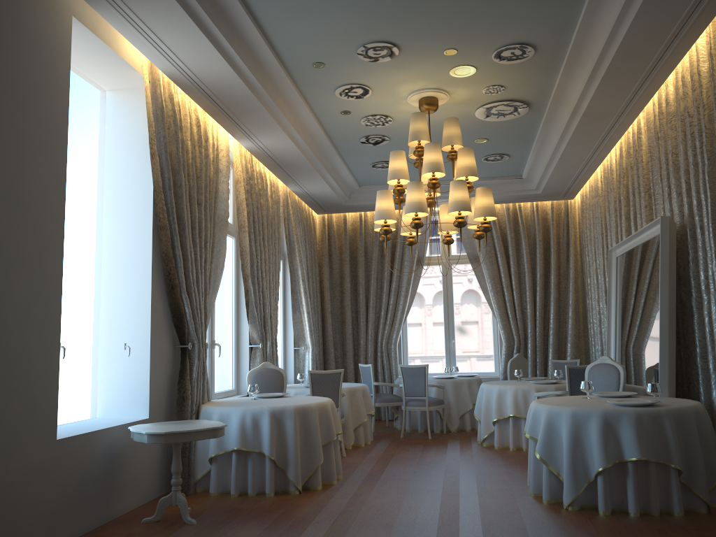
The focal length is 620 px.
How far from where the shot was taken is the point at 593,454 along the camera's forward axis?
201 inches

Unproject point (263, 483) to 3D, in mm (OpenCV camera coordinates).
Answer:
(-912, 2085, 6014)

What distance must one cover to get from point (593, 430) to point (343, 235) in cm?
782

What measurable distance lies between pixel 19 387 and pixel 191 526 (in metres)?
1.75

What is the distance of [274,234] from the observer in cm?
958

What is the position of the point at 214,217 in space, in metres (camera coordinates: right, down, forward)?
(-1.70, -0.60, 7.35)

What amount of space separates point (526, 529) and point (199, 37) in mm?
4787

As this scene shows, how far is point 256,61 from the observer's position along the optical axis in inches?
244

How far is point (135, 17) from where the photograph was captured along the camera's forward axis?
16.4 ft

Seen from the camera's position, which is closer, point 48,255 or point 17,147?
point 17,147

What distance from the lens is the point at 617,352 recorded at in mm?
8082

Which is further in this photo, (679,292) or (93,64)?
(679,292)

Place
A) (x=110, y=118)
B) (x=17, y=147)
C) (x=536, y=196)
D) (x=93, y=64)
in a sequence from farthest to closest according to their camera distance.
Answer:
(x=536, y=196) → (x=110, y=118) → (x=93, y=64) → (x=17, y=147)

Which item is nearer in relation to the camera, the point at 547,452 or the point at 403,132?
the point at 547,452

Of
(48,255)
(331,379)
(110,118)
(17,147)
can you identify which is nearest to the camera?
(17,147)

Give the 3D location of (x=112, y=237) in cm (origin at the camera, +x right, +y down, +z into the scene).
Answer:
(-243, -31, 615)

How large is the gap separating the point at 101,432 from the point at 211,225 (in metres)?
2.81

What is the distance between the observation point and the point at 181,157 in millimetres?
6410

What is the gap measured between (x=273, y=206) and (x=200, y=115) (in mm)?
2632

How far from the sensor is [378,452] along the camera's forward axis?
26.8ft

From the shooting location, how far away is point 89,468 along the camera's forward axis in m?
4.90

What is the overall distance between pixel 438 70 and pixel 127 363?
439cm

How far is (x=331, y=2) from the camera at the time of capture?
17.4 ft
